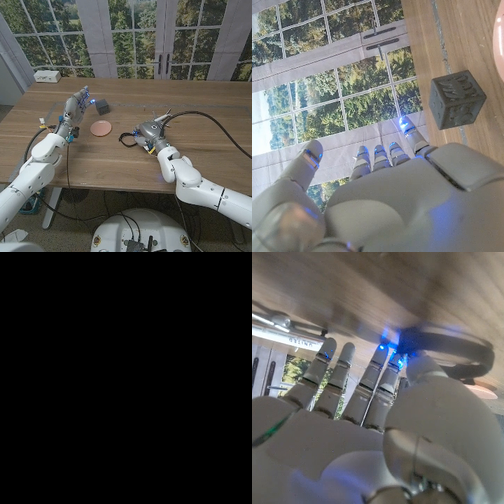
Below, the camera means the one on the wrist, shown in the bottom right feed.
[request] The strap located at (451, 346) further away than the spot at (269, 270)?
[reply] yes
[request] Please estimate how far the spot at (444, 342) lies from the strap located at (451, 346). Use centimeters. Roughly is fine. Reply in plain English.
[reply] The 3D distance between the spot at (444, 342) and the strap located at (451, 346) comes to 1 cm.
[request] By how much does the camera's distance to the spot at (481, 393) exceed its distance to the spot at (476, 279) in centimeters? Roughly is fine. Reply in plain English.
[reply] The depth of the spot at (481, 393) minus the depth of the spot at (476, 279) comes out to 18 cm.
